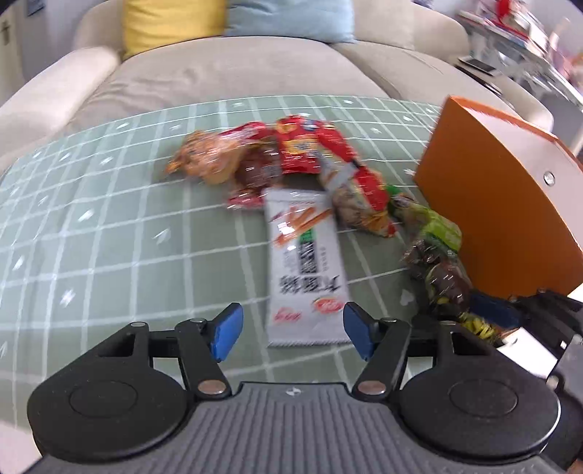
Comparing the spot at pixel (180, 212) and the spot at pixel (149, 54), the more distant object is the spot at pixel (149, 54).
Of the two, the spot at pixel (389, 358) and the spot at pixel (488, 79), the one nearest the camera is the spot at pixel (389, 358).
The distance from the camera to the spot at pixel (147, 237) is 21.7 cm.
